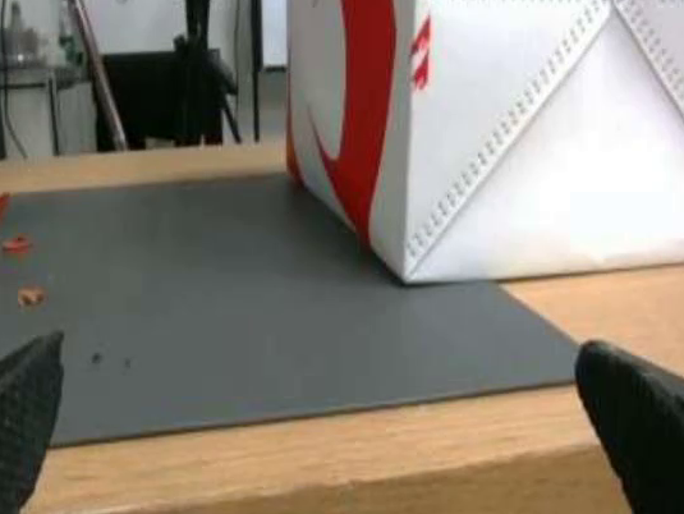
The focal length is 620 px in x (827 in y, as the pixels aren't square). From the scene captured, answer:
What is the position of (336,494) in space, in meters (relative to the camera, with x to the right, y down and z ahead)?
(-0.002, 0.047, 0.162)

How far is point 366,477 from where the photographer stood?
0.540ft

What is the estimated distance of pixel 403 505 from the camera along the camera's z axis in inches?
6.56

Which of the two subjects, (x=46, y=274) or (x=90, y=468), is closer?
(x=90, y=468)

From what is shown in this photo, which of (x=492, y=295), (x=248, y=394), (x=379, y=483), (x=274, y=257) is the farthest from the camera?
(x=274, y=257)

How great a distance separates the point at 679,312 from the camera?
0.265m

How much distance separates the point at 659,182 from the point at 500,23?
0.326 feet

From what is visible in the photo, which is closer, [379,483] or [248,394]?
[379,483]

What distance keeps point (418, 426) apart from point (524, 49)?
154 mm

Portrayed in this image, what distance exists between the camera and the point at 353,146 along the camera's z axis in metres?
0.333

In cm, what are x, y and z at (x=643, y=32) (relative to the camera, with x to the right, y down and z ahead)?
(13.2, -7.4, 29.9)

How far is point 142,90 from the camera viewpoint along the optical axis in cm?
269.0

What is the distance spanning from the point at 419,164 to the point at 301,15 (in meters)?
0.145

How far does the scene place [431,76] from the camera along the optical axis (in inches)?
10.80

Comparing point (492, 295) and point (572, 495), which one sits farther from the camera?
point (492, 295)

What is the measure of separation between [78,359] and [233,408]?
0.073 m

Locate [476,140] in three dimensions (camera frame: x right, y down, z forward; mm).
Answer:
(58, -38, 286)

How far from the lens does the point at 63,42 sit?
2.534 metres

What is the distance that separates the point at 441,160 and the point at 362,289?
5.5cm

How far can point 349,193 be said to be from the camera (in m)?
0.341

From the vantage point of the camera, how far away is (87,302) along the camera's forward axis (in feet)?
0.922

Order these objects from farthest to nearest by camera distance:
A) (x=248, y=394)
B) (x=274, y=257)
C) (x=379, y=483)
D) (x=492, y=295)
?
(x=274, y=257), (x=492, y=295), (x=248, y=394), (x=379, y=483)

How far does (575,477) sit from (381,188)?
0.155m
